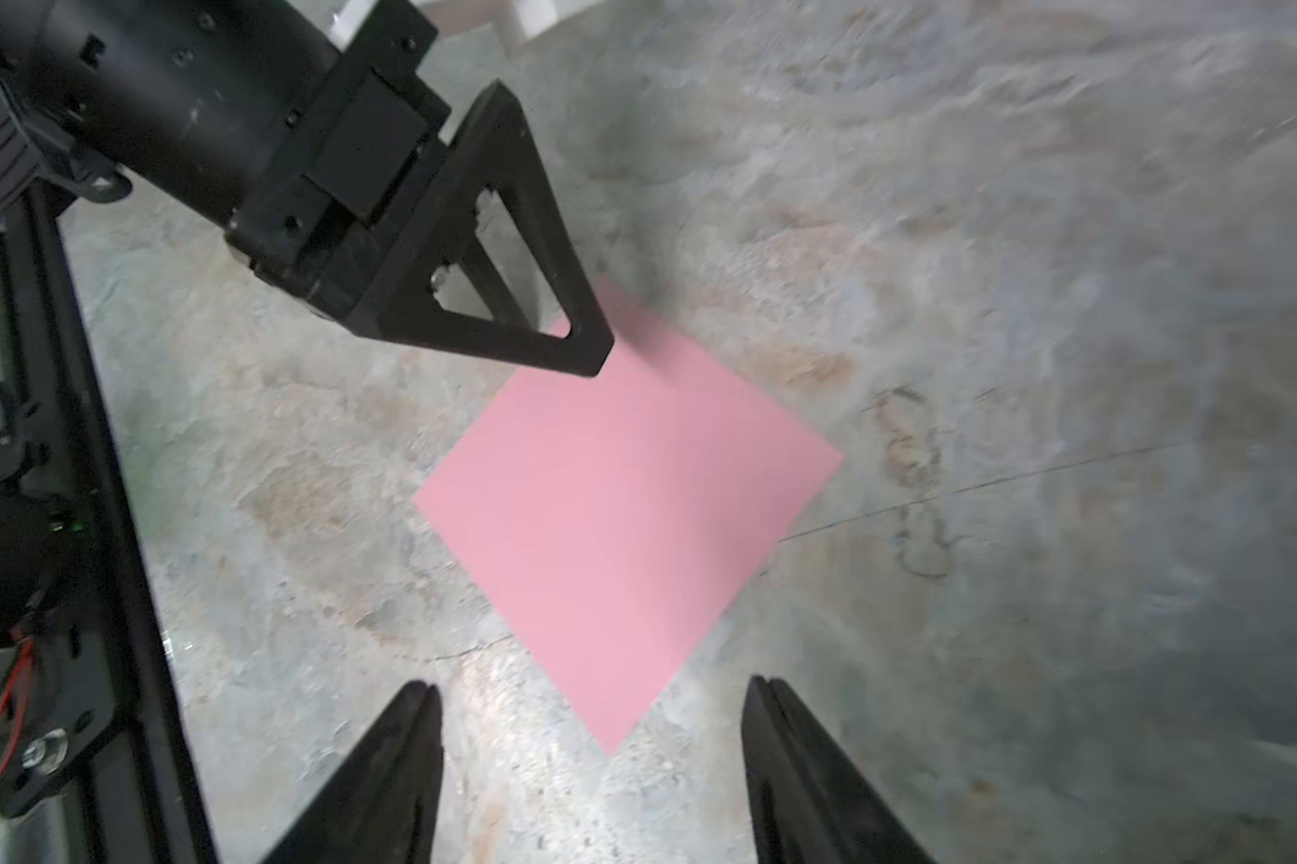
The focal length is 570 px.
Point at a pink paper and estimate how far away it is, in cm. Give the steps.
Pixel: (622, 489)
Edge pixels: (512, 626), (719, 363)
Size in pixels = √((719 − 512)² + (626 − 363)²) = 335 px
Actual size ≈ 11.8 cm
Distance from the camera = focal length × actual size / size in pixels = 570 × 11.8 / 335 = 20.1 cm
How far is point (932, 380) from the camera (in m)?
0.187
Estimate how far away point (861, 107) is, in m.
0.235
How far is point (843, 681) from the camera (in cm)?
16.8
